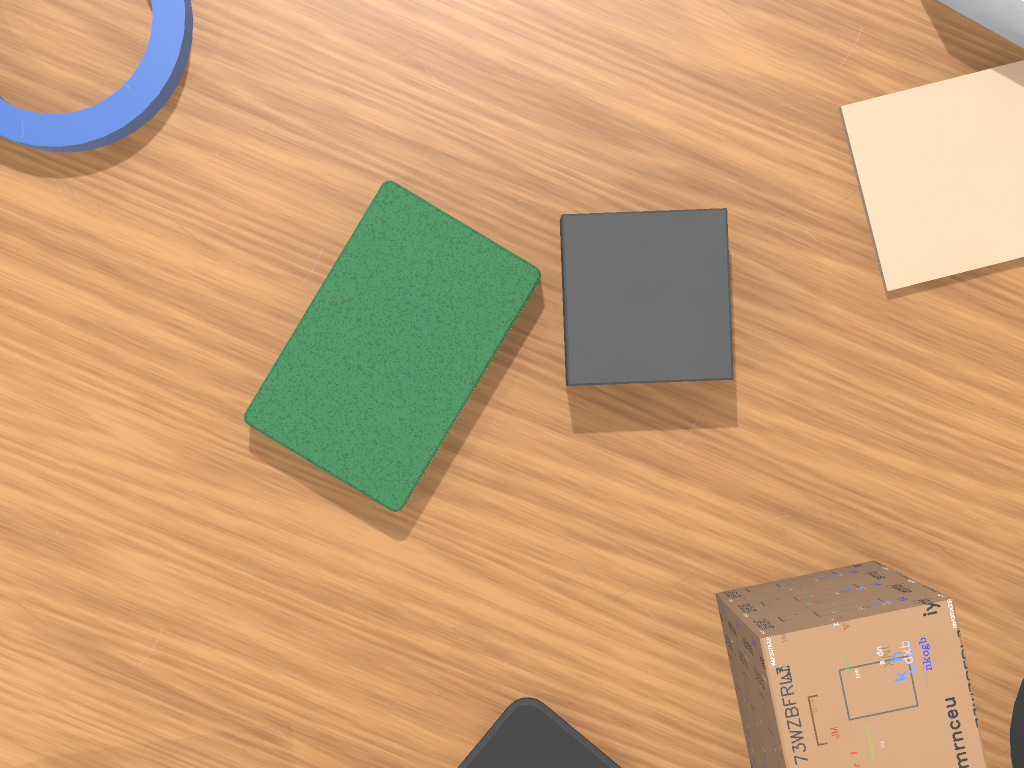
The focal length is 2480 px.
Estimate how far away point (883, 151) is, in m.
0.964
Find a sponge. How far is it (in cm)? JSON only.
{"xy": [392, 346], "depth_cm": 94.6}
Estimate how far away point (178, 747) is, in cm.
97.1
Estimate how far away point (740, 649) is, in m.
0.894
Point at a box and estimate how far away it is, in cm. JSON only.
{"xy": [646, 297], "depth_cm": 93.4}
